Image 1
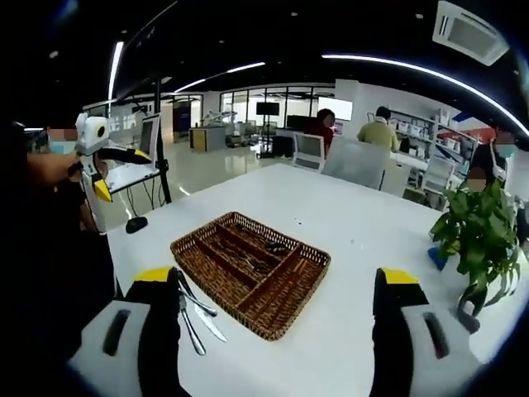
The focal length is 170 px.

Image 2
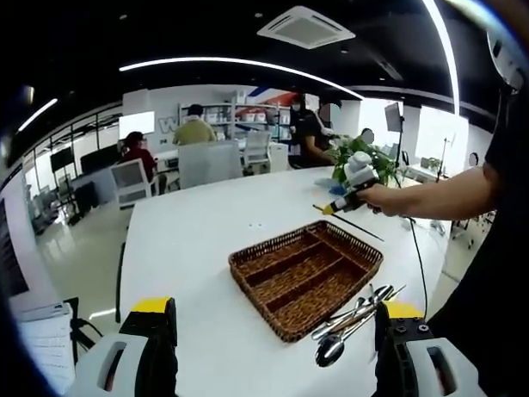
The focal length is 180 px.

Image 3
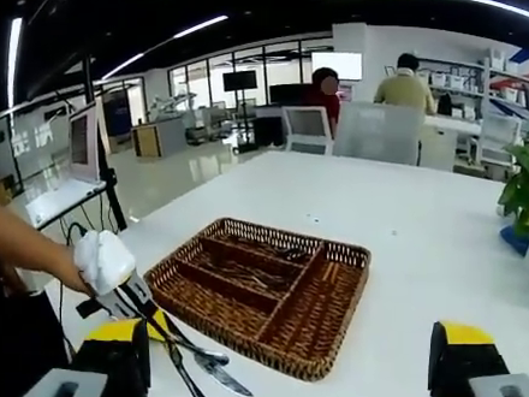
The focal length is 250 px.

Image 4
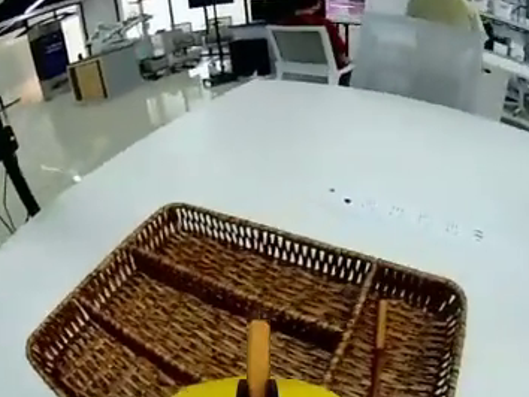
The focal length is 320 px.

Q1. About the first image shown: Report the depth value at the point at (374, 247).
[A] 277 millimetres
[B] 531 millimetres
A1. [B] 531 millimetres

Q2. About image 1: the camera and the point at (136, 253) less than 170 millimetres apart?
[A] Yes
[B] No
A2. [B] No

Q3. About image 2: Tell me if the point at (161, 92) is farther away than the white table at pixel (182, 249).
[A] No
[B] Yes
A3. [B] Yes

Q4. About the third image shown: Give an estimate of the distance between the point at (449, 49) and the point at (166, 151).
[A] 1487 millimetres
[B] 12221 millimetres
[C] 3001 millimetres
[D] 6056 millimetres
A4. [D] 6056 millimetres

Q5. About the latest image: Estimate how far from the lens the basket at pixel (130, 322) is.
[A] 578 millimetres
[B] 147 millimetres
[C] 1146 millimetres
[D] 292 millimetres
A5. [D] 292 millimetres

